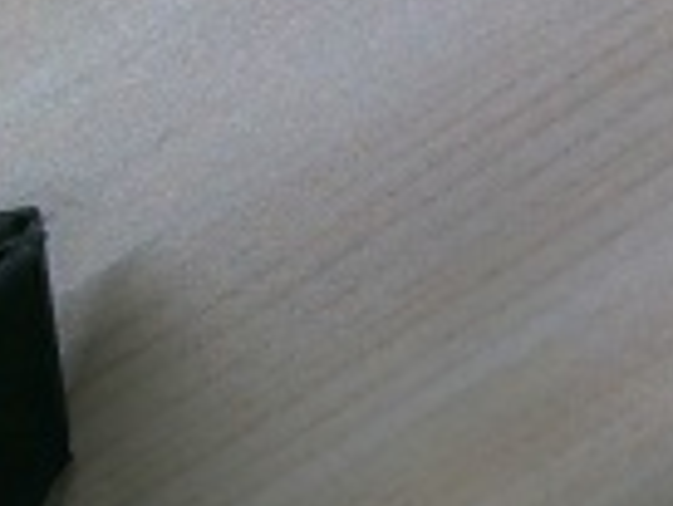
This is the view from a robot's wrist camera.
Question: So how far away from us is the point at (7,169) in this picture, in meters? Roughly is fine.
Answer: 0.11 m

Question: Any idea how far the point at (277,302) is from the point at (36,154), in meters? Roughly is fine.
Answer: 0.03 m

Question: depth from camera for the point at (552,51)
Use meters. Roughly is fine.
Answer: 0.11 m

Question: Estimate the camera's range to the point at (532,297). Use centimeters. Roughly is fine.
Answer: 10 cm

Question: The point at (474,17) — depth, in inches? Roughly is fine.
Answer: 4 in

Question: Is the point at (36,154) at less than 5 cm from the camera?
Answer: no

